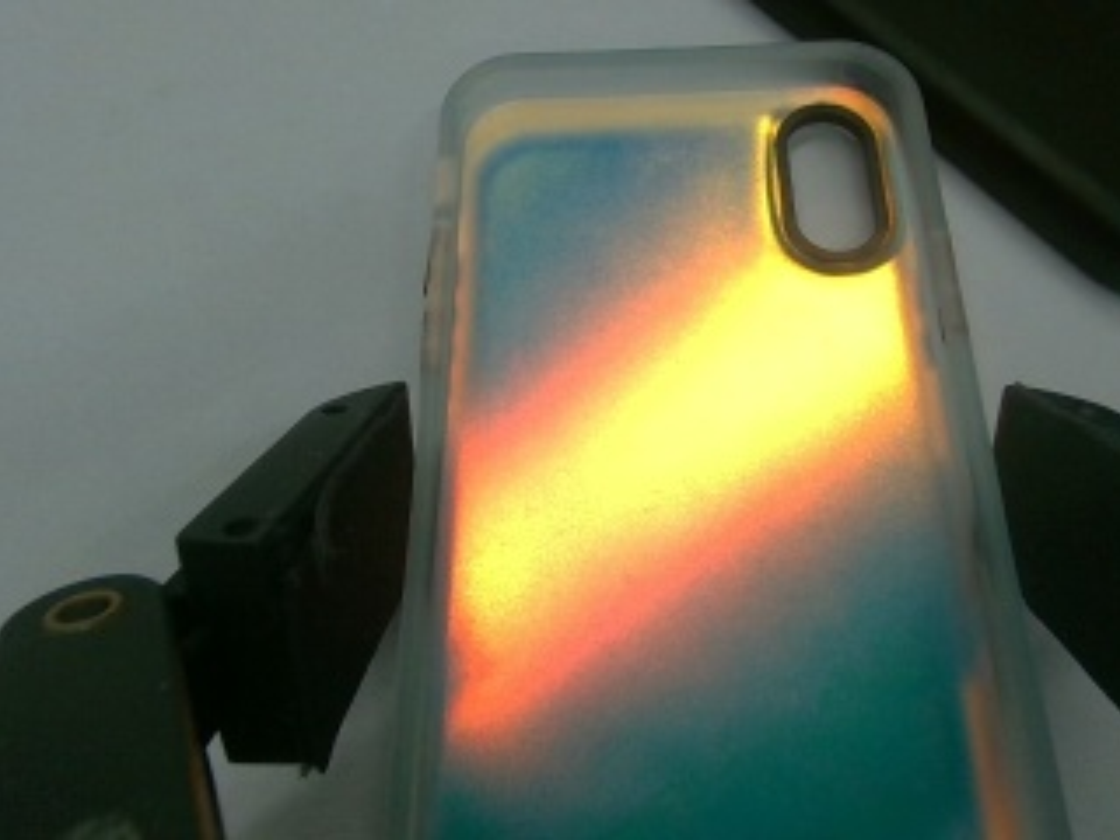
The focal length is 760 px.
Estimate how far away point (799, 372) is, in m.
0.093
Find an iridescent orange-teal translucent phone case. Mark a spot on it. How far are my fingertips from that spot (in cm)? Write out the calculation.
Where the fingertips would meet: pixel (691, 433), depth ≈ 11.2 cm
Iridescent orange-teal translucent phone case: pixel (705, 474), depth ≈ 9.0 cm
Forward = object depth - fingertip depth = 9.0 - 11.2 = -2.2 cm
Right of the fingertips ≈ 0.0 cm
Down from the fingertips ≈ 0.4 cm
Straight-line distance = √(forward² + right² + down²) = √((-2.2)² + 0.0² + 0.4²) = 2.2 cm
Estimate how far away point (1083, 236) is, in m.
0.115
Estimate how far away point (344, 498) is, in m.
0.073
